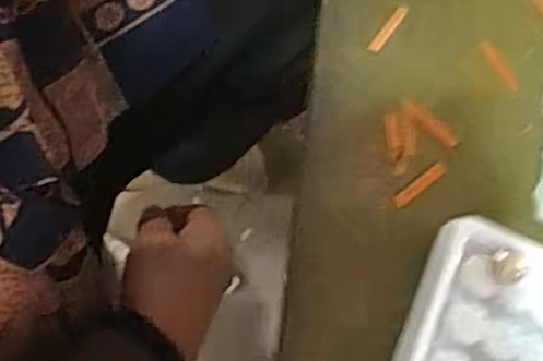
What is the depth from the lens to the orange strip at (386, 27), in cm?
26.8
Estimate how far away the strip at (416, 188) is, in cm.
25.1
